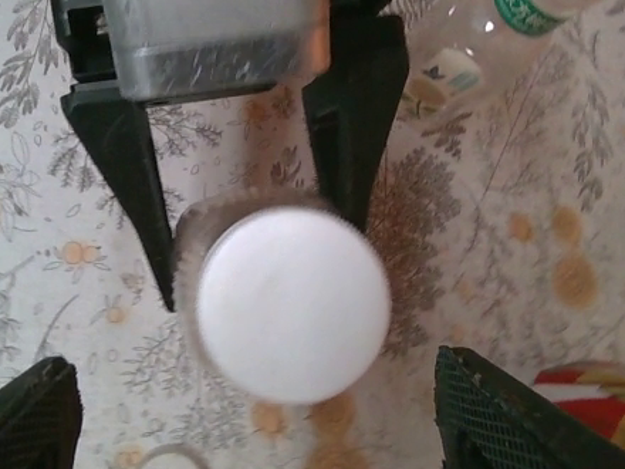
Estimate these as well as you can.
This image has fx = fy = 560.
With y growing downward, would a filter keeping objects whose y is greater than the y of the white bottle at (489, 27) keep the white cap at (293, 290)? Answer: Yes.
Once the picture is rotated 180 degrees, which would have the smaller top-origin y pixel value, the white bottle at (489, 27) or the white cap at (293, 290)? Answer: The white cap.
Is a leftward move in the image the correct choice for getting from the white cap at (293, 290) to the white bottle at (489, 27)? Answer: No.
If the robot pushed the white bottle at (489, 27) sideways toward the white cap at (293, 290), would it push to the left or right, as seen by the camera? Answer: Left.
